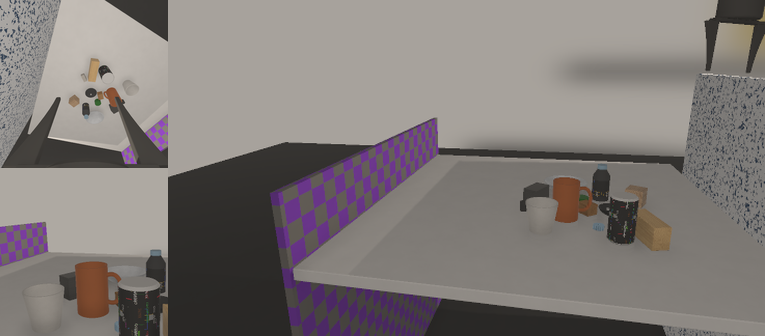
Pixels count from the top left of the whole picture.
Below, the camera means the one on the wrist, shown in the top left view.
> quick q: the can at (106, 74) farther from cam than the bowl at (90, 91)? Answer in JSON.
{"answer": false}
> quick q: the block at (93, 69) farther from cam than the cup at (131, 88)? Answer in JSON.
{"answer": false}
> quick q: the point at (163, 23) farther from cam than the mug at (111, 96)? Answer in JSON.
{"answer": true}
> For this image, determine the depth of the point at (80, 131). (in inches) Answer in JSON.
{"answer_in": 35.7}
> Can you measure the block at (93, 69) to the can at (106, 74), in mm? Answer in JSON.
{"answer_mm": 84}
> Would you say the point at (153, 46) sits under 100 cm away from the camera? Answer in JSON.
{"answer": true}
